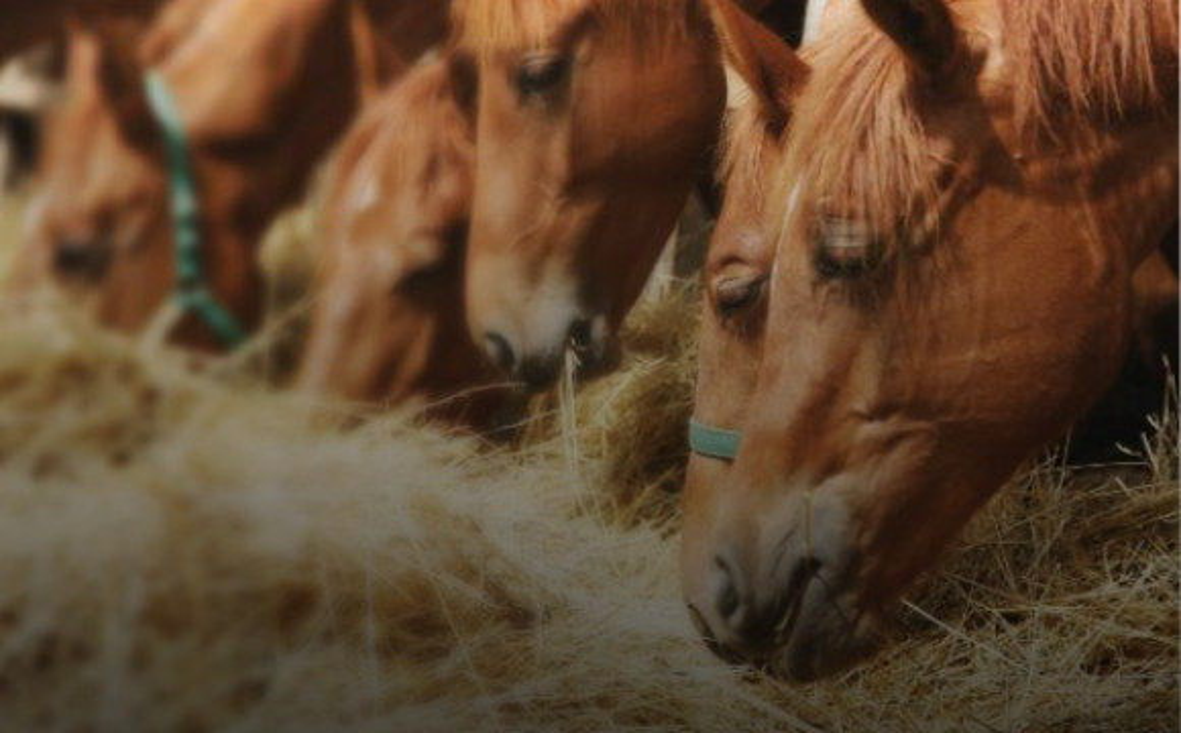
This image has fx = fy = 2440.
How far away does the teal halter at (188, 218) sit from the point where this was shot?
364 cm
